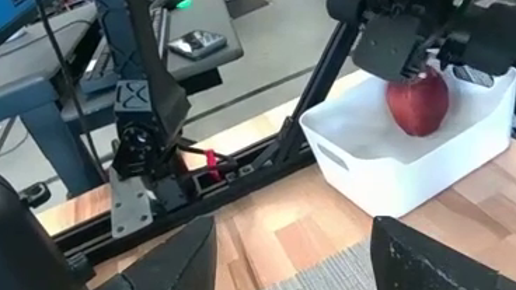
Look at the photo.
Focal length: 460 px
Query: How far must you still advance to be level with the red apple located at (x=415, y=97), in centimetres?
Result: 40.1 centimetres along the approach axis.
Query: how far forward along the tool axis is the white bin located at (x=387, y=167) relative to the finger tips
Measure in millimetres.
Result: That'd be 284 millimetres.
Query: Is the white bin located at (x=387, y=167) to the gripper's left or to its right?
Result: Pretty sure it's right.
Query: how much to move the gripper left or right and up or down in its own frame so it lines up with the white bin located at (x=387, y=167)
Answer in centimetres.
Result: Go 10.9 centimetres right and 9.4 centimetres down.
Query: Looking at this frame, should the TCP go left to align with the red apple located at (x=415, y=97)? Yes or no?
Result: no
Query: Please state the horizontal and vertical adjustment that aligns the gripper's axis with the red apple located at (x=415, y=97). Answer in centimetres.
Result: Move 16.8 centimetres right and 5.6 centimetres down.
